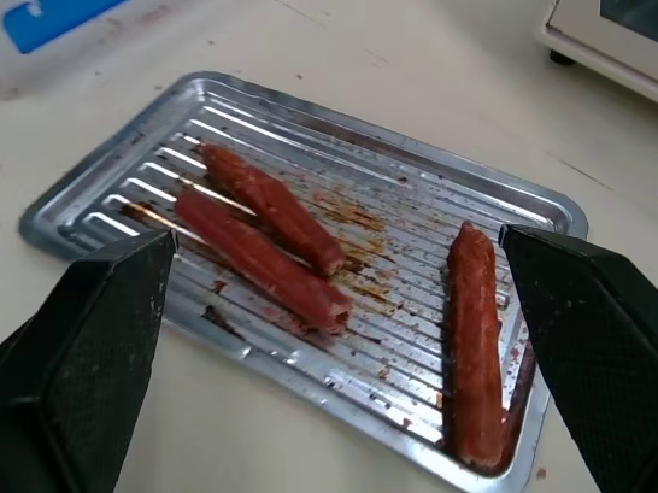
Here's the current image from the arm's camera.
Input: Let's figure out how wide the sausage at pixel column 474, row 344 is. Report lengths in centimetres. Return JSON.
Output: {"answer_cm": 1.7}
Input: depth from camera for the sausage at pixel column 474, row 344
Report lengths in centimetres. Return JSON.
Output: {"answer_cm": 17.7}
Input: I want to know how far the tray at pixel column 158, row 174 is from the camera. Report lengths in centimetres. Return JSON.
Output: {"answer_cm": 25.5}
